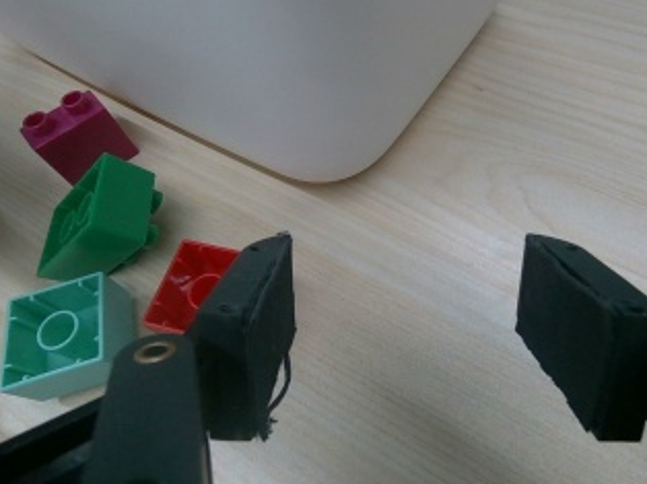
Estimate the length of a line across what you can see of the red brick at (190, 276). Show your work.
Actual size ≈ 3.2 cm
Edge pixels: (155, 329), (212, 245)
Apparent size = √((212 − 155)² + (329 − 245)²) = 102 px
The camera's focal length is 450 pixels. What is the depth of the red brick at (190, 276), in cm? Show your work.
Distance = focal length × actual size / apparent size = 450 × 3.2 / 102 = 14.1 cm
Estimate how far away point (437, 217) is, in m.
0.180
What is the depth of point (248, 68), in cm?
13.4
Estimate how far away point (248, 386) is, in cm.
7.0
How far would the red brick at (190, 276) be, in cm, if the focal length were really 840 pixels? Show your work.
Distance = focal length × actual size / apparent size = 840 × 3.2 / 102 = 26.4 cm
